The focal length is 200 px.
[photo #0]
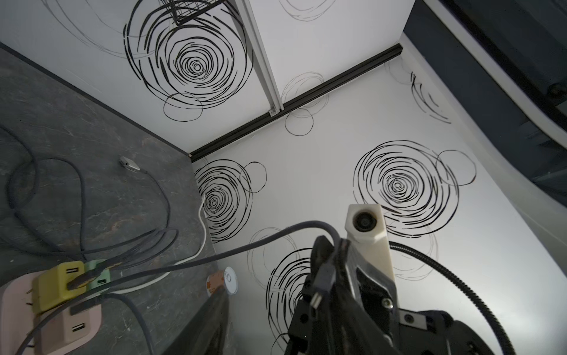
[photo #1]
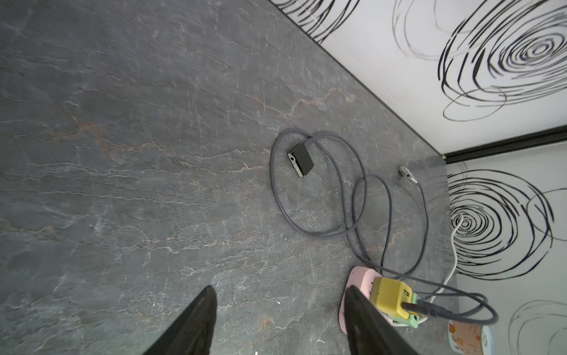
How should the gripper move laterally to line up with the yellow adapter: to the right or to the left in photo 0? left
